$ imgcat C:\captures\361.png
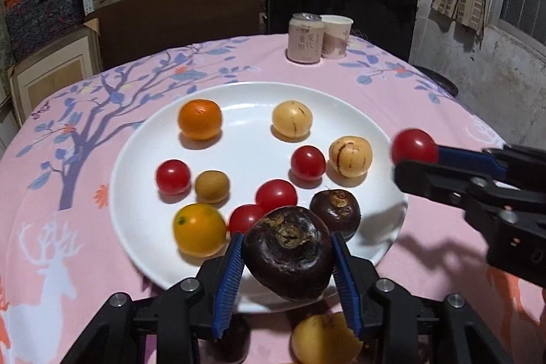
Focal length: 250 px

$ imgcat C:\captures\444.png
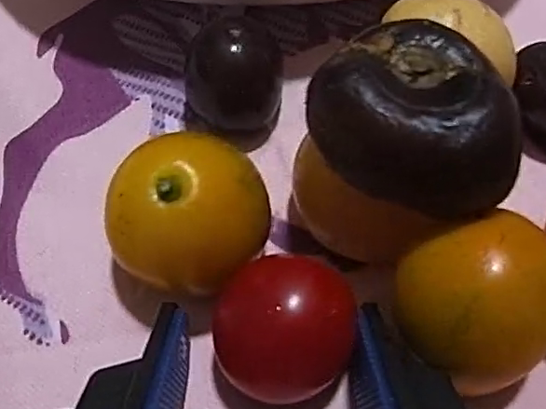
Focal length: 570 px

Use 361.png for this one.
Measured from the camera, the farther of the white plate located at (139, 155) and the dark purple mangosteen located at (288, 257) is the white plate.
